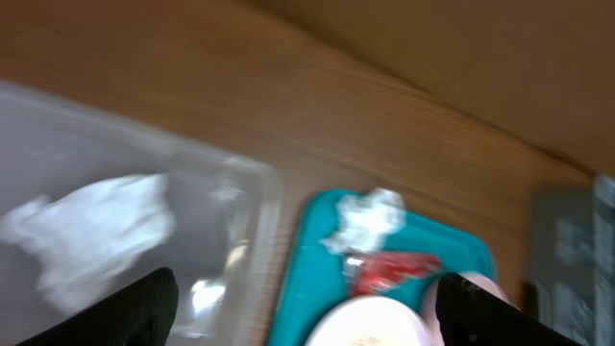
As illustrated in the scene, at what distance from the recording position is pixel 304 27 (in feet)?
1.43

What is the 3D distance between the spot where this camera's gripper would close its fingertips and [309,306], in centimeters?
29.7

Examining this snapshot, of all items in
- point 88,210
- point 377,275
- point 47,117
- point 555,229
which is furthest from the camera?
point 555,229

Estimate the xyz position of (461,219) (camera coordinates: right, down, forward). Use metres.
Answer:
(0.233, 0.069, 0.472)

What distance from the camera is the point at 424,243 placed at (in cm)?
43.6

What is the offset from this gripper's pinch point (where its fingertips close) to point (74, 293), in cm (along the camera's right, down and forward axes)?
(-19.6, 6.7, 16.5)

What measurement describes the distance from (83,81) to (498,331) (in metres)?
0.41

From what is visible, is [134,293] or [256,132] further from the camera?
[256,132]

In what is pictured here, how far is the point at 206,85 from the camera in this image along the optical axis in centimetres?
37.7

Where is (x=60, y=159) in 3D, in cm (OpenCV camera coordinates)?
(-24.9, -1.5, 31.0)

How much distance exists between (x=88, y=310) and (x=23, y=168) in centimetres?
32.8

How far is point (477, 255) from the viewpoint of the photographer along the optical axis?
461 millimetres

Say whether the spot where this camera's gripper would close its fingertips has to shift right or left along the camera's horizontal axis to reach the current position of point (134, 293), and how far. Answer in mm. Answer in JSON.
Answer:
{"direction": "left", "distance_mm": 40}

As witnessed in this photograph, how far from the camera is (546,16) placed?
319mm

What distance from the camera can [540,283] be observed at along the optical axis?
0.47 meters

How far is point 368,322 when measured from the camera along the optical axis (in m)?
0.38

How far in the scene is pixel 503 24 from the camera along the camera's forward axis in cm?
34.1

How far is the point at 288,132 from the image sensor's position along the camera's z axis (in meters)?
0.40

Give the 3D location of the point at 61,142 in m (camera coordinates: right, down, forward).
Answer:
(-0.250, -0.032, 0.313)

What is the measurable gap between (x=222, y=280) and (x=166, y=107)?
0.672 ft

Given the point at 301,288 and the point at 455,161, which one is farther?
the point at 455,161

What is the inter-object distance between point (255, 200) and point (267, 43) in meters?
0.21

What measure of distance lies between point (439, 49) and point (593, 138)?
0.32m

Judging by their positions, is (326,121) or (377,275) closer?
(377,275)

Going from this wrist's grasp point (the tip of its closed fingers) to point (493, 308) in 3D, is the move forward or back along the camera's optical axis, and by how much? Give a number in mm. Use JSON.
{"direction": "back", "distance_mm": 26}

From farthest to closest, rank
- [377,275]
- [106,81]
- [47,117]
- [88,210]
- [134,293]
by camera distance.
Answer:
[377,275] → [106,81] → [47,117] → [88,210] → [134,293]

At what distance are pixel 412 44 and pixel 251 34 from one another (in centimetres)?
21.3
